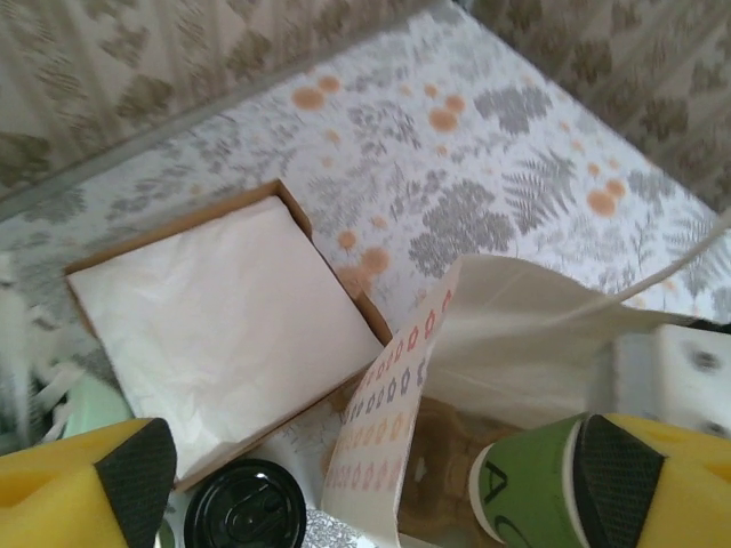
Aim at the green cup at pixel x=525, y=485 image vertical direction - down
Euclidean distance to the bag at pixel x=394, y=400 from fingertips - 129 millimeters
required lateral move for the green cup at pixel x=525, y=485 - right
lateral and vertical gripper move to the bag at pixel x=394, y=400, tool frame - right by 10 millimeters / down by 80 millimeters
